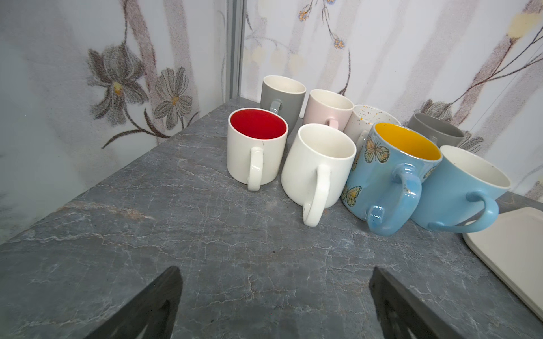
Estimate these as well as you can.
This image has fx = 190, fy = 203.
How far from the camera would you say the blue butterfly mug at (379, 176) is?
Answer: 0.230 metres
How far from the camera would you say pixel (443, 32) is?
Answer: 0.366 metres
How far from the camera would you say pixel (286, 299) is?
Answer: 0.179 metres
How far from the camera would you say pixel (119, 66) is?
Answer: 0.263 metres
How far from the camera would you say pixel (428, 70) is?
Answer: 0.403 metres
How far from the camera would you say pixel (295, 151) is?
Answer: 0.244 metres
